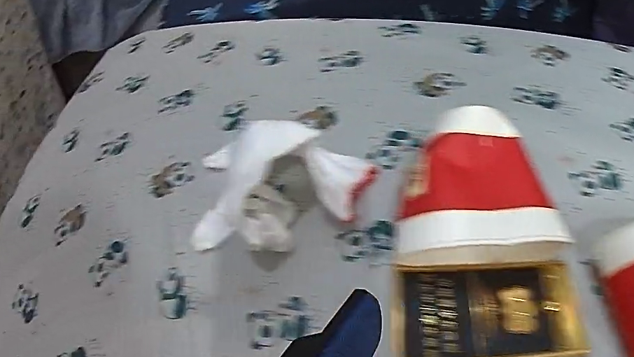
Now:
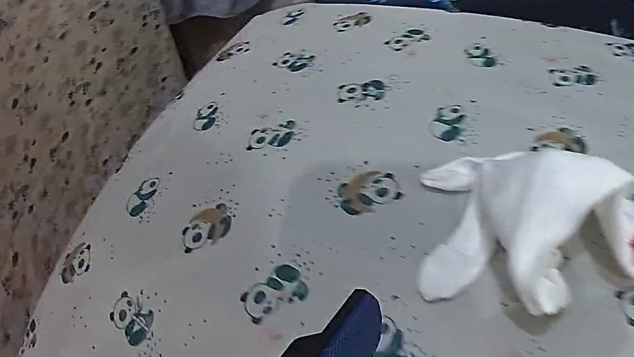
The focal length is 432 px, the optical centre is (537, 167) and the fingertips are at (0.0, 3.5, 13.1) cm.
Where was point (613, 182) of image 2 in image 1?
[297, 139]
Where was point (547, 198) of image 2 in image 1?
[248, 159]
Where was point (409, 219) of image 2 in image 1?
[194, 194]
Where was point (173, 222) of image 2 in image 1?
[49, 225]
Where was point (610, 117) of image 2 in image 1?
[364, 91]
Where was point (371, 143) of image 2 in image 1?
[176, 141]
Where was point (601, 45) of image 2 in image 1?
[374, 29]
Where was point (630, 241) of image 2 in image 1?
[347, 190]
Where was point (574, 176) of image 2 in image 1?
[267, 138]
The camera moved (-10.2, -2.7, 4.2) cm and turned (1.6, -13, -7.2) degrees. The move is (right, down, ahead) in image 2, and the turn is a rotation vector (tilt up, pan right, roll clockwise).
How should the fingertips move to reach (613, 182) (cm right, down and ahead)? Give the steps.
Match in image 1: (297, 139)
Lens distortion: too large to triangulate
Depth by eye ≈ 17.0 cm
Right of the camera = (x − centre x) × depth / focal length = (613 − 537) × 17.0 / 432 = 3.0 cm
Down from the camera = (y − centre y) × depth / focal length = (182 − 167) × 17.0 / 432 = 0.6 cm
From the fingertips = (right, down, depth) − fingertips = (3.0, 0.6, 17.0) − (0.0, 3.5, 13.1) = (3.0, -2.9, 3.9) cm
Would the fingertips close on that exact spot? no
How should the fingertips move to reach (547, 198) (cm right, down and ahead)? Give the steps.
Match in image 1: (248, 159)
Lens distortion: too large to triangulate
Depth by eye ≈ 16.3 cm
Right of the camera = (x − centre x) × depth / focal length = (547 − 537) × 16.3 / 432 = 0.4 cm
Down from the camera = (y − centre y) × depth / focal length = (198 − 167) × 16.3 / 432 = 1.2 cm
From the fingertips = (right, down, depth) − fingertips = (0.4, 1.2, 16.3) − (0.0, 3.5, 13.1) = (0.4, -2.3, 3.2) cm
Would the fingertips close on that exact spot? no
